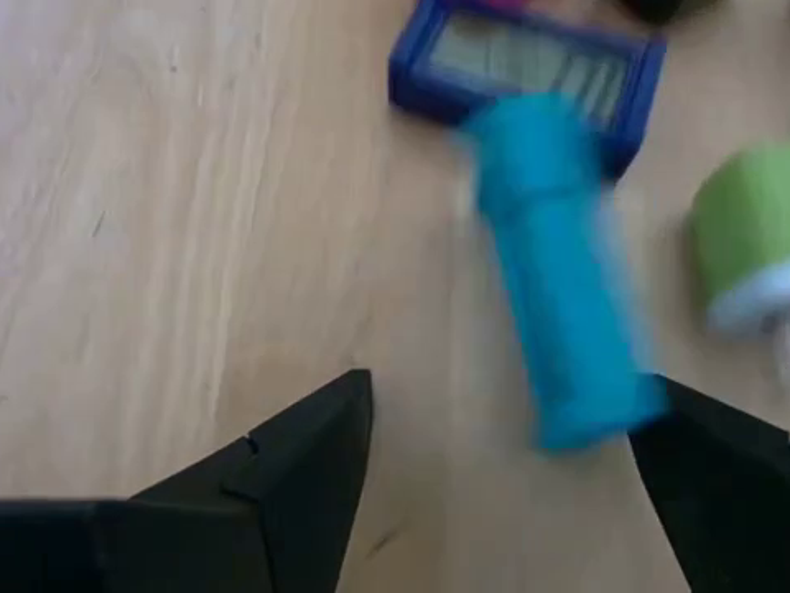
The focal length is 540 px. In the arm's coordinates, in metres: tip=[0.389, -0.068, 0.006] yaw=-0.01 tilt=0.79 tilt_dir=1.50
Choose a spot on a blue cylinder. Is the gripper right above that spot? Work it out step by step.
Blue cylinder: pixel (555, 270)
Spot straight below the gripper: (495, 397)
Gap right in the image: about 0.007 m
Gap up in the image: about 0.016 m
Image right, in the arm's axes = (cos(yaw), sin(yaw)) = (cos(-0.01), sin(-0.01)) = (1.000, -0.010)
Image up, in the arm's axes = (-sin(yaw), cos(yaw)) = (0.010, 1.000)
Move = gap right * image right + gap up * image up = 0.007 * (1.000, -0.010) + 0.016 * (0.010, 1.000) = (0.007, 0.016) m
Target = tip + move = (0.389, -0.068) + (0.007, 0.016) = (0.396, -0.052) m
Distance to move = sqrt(0.007^2 + 0.016^2) = 0.017 m
Lined up (within 0.02 m)? 0.017 < 0.02, so yes
